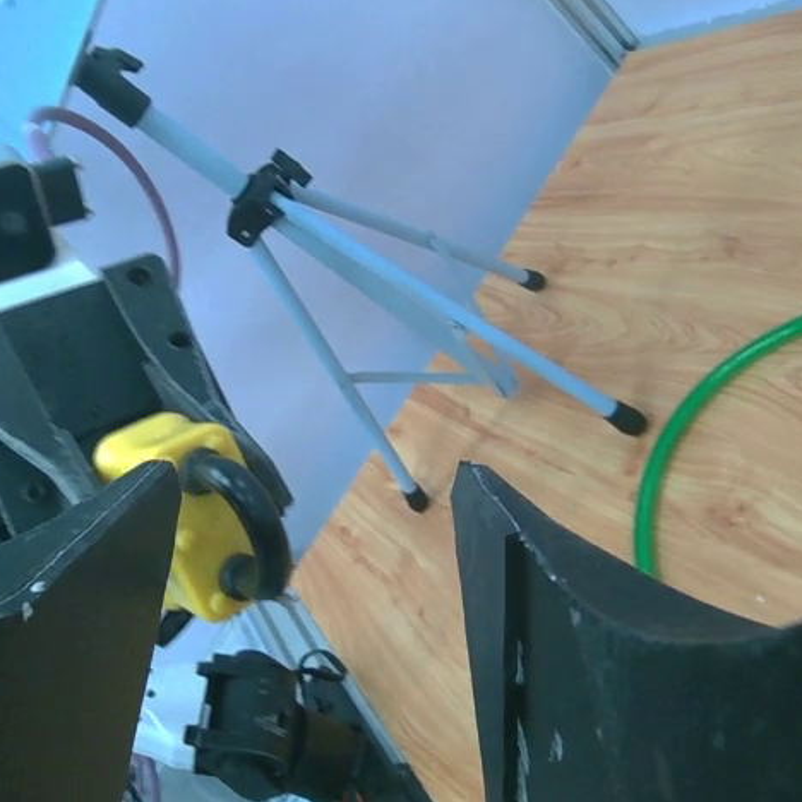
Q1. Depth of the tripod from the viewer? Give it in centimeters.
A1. 50.7

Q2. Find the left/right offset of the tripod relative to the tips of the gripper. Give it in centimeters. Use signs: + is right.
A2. -3.7

